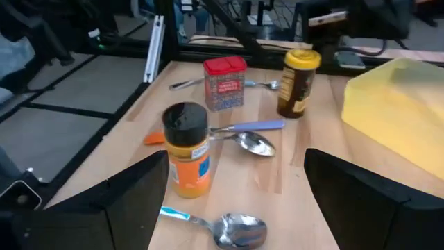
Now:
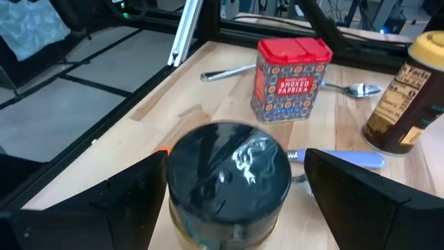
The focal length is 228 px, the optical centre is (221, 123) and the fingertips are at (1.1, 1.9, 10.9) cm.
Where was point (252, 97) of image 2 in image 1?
[205, 96]
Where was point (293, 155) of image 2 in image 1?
[231, 127]
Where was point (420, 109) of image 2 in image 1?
[297, 90]
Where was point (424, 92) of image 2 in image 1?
[296, 81]
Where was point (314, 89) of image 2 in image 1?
[241, 86]
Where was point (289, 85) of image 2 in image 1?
[225, 86]
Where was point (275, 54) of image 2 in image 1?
[212, 68]
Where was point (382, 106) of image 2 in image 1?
[281, 91]
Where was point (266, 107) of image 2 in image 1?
[213, 101]
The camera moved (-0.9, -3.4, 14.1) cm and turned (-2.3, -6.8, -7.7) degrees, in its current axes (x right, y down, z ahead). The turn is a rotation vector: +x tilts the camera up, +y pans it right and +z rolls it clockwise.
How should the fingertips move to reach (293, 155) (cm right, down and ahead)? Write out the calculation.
Match in image 1: (231, 127)
Lens distortion: small
Corrected for the turn = (231, 127) rotated by (2.3, 6.8, 7.7) degrees = (258, 121)
Disparity in x = 258 - 293 = -35 px
Pixels from centre = 258 - 221 = 37 px
Depth = (focal length × move right - pixels from centre × move ahead) / disparity = (228 × (-0.9) - 37 × 14.1) / (-35) = (-205.2 - 521.7) / (-35) = -726.9 / (-35) = 20.8 cm
Right of the camera = (x - centre x) × depth / focal length = (293 - 221) × 20.8 / 228 = 6.6 cm
Down from the camera = (y - centre y) × depth / focal length = (155 - 123) × 20.8 / 228 = 2.9 cm
Offset = (right, down, depth) - fingertips = (6.6, 2.9, 20.8) - (1.1, 1.9, 10.9) = (5.5, 1.0, 9.9) cm
Between the fingers? no
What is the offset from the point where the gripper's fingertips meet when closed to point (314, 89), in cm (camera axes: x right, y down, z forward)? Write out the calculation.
Match in image 1: (241, 86)
Lens distortion: small
Corrected for the turn = (241, 86) rotated by (2.3, 6.8, 7.7) degrees = (274, 81)
Disparity in x = 274 - 314 = -40 px
Pixels from centre = 274 - 221 = 53 px
Depth = (focal length × move right - pixels from centre × move ahead) / disparity = (228 × (-0.9) - 53 × 14.1) / (-40) = (-205.2 - 747.3) / (-40) = -952.5 / (-40) = 23.8 cm
Right of the camera = (x - centre x) × depth / focal length = (314 - 221) × 23.8 / 228 = 9.7 cm
Down from the camera = (y - centre y) × depth / focal length = (89 - 123) × 23.8 / 228 = -3.5 cm
Offset = (right, down, depth) - fingertips = (9.7, -3.5, 23.8) - (1.1, 1.9, 10.9) = (8.6, -5.4, 12.9) cm
Between the fingers? no
